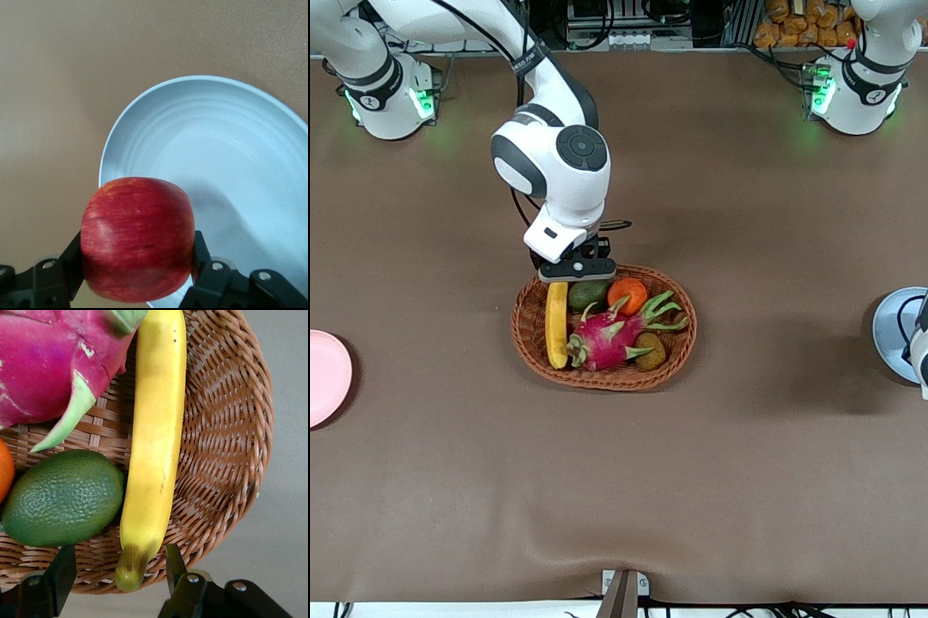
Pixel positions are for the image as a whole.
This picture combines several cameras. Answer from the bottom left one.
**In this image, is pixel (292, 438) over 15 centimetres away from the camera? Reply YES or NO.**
YES

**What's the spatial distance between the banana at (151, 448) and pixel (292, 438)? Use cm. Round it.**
18 centimetres

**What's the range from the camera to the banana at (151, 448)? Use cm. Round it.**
18 centimetres

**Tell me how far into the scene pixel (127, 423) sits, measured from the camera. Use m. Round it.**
0.22 metres

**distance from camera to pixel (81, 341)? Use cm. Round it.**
12 centimetres

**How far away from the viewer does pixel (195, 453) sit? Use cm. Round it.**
23 centimetres

